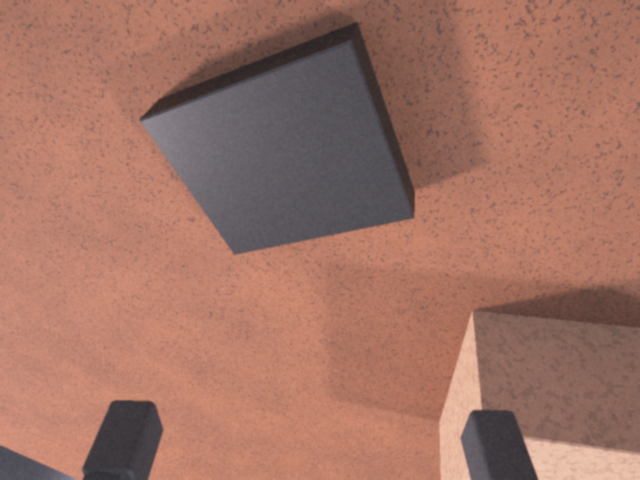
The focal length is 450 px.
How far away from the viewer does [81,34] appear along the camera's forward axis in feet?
0.59

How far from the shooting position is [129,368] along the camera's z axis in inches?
14.45

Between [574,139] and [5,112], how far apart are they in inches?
9.89

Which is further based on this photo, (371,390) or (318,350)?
(371,390)

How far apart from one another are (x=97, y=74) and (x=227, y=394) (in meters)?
0.27

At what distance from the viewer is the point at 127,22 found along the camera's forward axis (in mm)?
174

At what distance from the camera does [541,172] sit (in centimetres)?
18.7

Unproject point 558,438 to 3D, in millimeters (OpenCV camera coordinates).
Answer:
(104, 87, 197)

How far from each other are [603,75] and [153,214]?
0.21 metres

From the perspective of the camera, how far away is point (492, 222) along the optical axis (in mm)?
209

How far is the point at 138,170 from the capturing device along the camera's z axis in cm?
22.4

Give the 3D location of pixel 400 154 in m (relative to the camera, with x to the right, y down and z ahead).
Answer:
(0.033, -0.036, 0.187)

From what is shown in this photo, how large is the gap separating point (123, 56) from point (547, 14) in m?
0.16

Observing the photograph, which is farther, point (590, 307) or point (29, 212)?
point (29, 212)

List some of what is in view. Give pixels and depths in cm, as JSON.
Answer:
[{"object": "box", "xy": [288, 145], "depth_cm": 17.5}]

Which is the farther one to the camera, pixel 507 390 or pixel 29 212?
pixel 29 212

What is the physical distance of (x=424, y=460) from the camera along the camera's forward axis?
1.278ft

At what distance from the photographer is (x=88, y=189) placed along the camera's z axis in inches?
9.38
